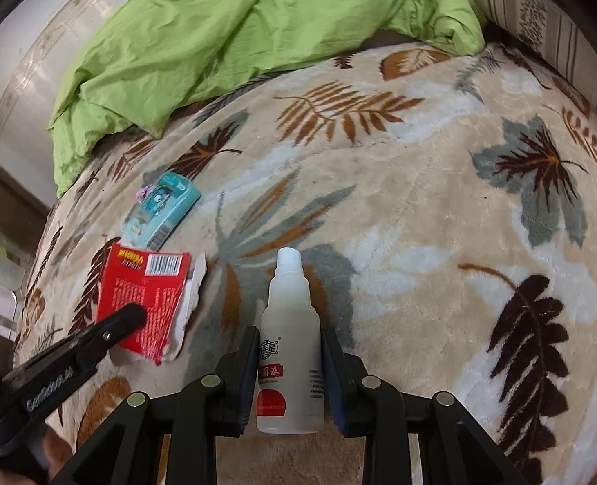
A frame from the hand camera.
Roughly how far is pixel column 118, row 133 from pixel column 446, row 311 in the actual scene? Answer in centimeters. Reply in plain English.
The 3D distance between pixel column 118, row 133 and pixel column 446, row 311 comes to 63.0cm.
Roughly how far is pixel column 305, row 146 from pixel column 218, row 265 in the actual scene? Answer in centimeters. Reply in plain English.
The 3D distance between pixel column 305, row 146 and pixel column 218, row 265 comes to 12.4cm.
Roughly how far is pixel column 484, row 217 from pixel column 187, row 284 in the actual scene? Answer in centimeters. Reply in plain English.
The 3D distance between pixel column 484, row 217 and pixel column 187, row 284 comes to 20.3cm.
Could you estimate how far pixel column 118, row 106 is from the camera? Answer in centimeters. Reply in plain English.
The range from the camera to pixel column 118, row 106 is 29.8cm.
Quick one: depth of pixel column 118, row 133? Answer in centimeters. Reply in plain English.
Pixel column 118, row 133 has a depth from the camera of 41.5cm.
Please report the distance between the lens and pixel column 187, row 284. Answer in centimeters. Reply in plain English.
Pixel column 187, row 284 appears at a camera distance of 16.2cm.
